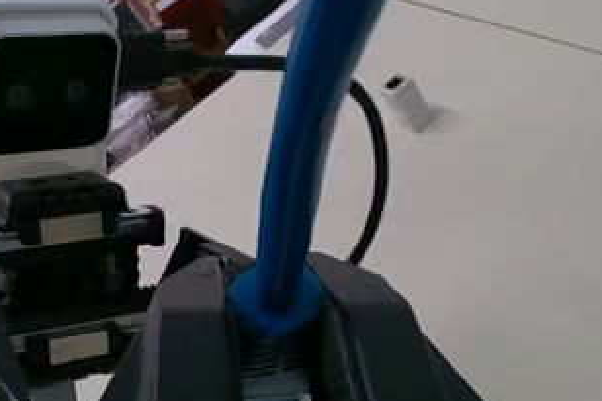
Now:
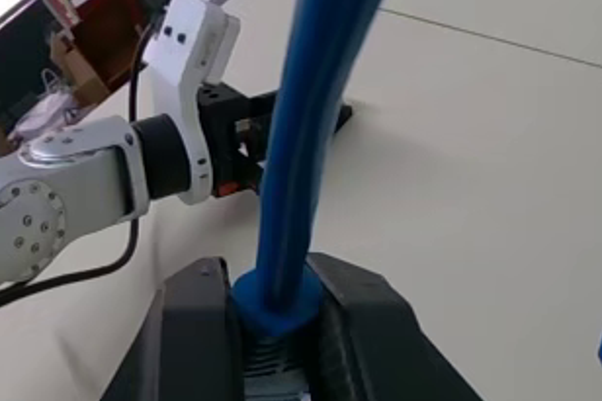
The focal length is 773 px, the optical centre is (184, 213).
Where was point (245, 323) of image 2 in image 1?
on the gripper
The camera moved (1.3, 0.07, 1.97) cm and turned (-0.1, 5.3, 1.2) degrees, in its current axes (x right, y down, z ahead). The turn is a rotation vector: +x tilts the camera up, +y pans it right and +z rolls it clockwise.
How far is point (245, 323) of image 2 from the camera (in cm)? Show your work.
Match in image 1: it moves with the camera, so can't triangulate
Depth by eye ≈ 8.5 cm
